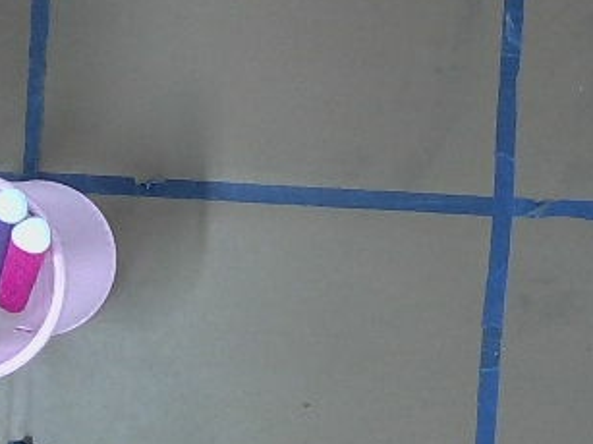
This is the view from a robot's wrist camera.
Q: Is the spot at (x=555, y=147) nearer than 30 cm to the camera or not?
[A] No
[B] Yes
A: [A]
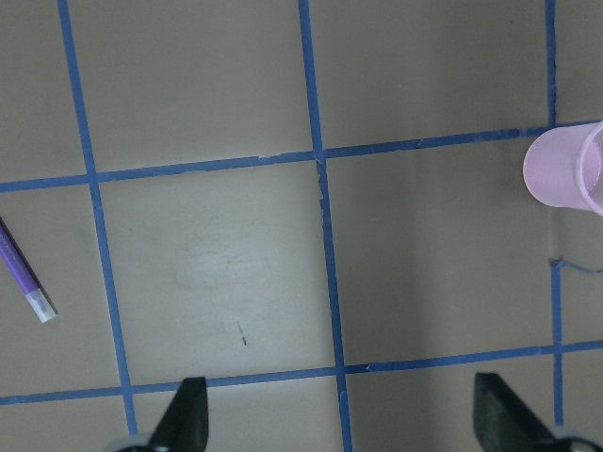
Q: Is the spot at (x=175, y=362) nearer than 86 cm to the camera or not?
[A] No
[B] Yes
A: [B]
